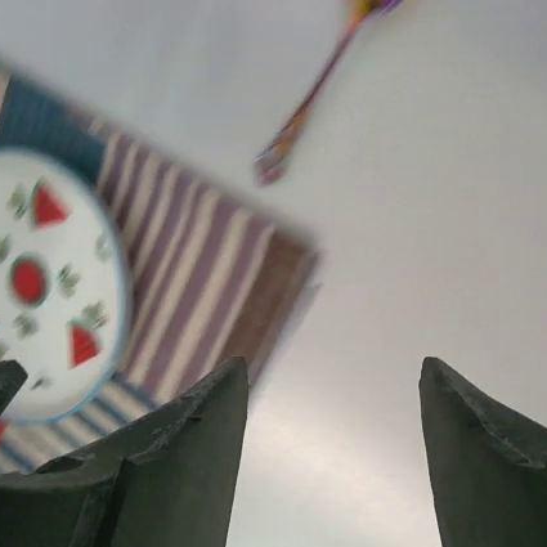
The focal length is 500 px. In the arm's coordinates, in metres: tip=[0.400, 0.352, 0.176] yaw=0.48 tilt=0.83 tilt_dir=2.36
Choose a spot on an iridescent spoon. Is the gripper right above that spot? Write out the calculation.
Iridescent spoon: at (270, 166)
Going straight down, the gripper lands at: (419, 307)
Offset right in the image: about -0.096 m
Offset up in the image: about 0.088 m
Image right, in the arm's axes = (cos(yaw), sin(yaw)) = (cos(0.48), sin(0.48)) = (0.887, 0.462)
Image up, in the arm's axes = (-sin(yaw), cos(yaw)) = (-0.462, 0.887)
Move = offset right * image right + offset up * image up = -0.096 * (0.887, 0.462) + 0.088 * (-0.462, 0.887) = (-0.126, 0.034) m
Target = tip + move = (0.400, 0.352) + (-0.126, 0.034) = (0.274, 0.386) m
Length of the move = sqrt((-0.126)^2 + 0.034^2) = 0.131 m
Lined up (within 0.02 m)? 0.131 >= 0.02, so no
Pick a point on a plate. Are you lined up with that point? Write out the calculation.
Plate: at (27, 276)
Going straight down, the gripper lands at: (419, 307)
Offset right in the image: about -0.299 m
Offset up in the image: about 0.016 m
Image right, in the arm's axes = (cos(yaw), sin(yaw)) = (cos(0.48), sin(0.48)) = (0.887, 0.462)
Image up, in the arm's axes = (-sin(yaw), cos(yaw)) = (-0.462, 0.887)
Move = offset right * image right + offset up * image up = -0.299 * (0.887, 0.462) + 0.016 * (-0.462, 0.887) = (-0.273, -0.124) m
Target = tip + move = (0.400, 0.352) + (-0.273, -0.124) = (0.127, 0.228) m
Length of the move = sqrt((-0.273)^2 + (-0.124)^2) = 0.300 m
Lined up (within 0.02 m)? 0.300 >= 0.02, so no
